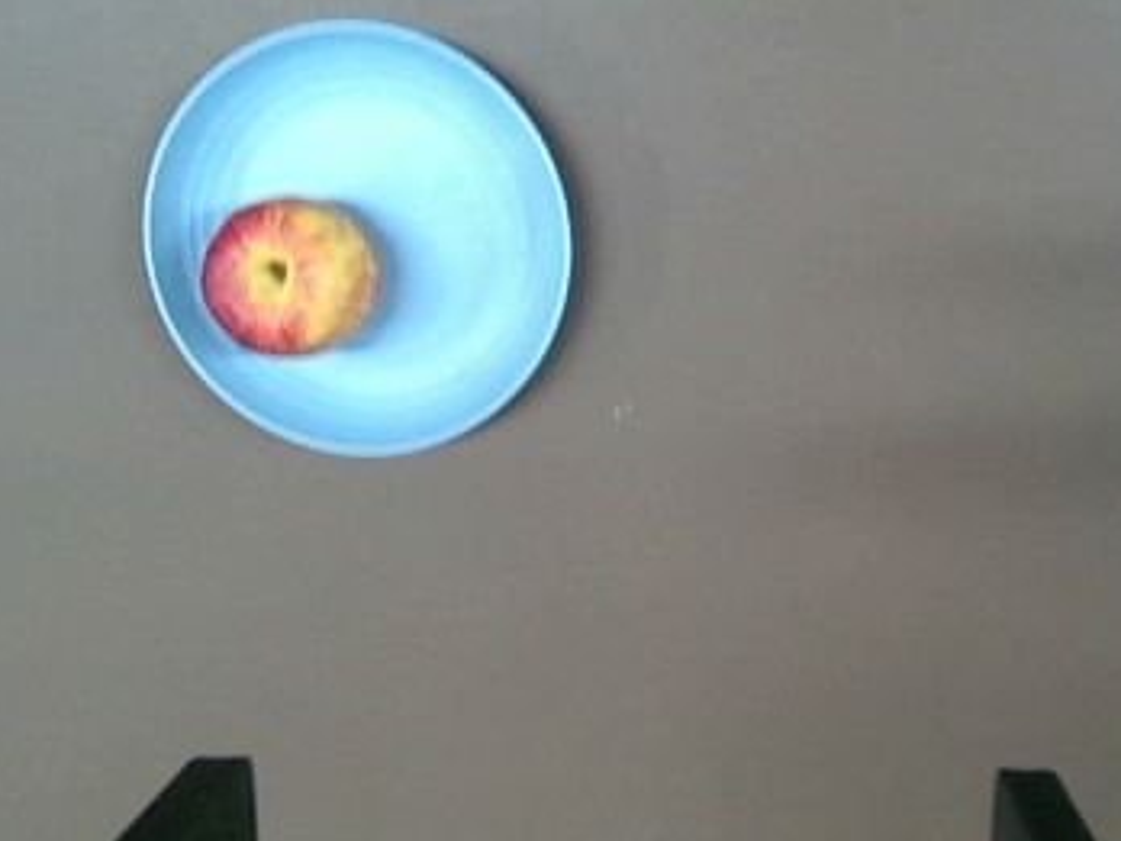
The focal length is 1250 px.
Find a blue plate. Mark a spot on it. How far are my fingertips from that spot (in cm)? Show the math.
Where the fingertips would meet: at (627, 840), depth ≈ 16.4 cm
Blue plate: at (378, 120), depth ≈ 58.0 cm
Forward = object depth - fingertip depth = 58.0 - 16.4 = 41.6 cm
Right of the fingertips ≈ -14.2 cm
Down from the fingertips ≈ -17.7 cm
Distance = √(forward² + right² + down²) = √(41.6² + (-14.2)² + (-17.7)²) = 47.4 cm
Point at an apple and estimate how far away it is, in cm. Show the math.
Pixel: (291, 272)
Edge pixels: (201, 277), (378, 277)
Size in pixels = 378 - 201 = 177 px
Physical size ≈ 7.5 cm
Distance from the camera = focal length · physical size / size in pixels = 1250 · 7.5 / 177 = 53.0 cm
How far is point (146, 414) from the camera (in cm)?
61.8
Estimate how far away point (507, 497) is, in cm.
62.3
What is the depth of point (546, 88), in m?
0.582
